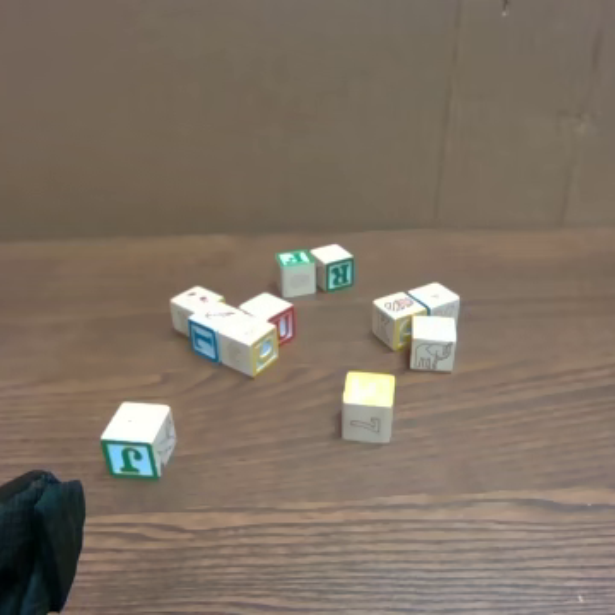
Check whether the green-edged cube at pixel (294, 262) sits less than 9 inches away from the jaw tips. (Y/N)
Answer: N
How far are the tips of the gripper jaws from the green-lettered cube at pixel (139, 434) in inches?
Answer: 9.2 inches
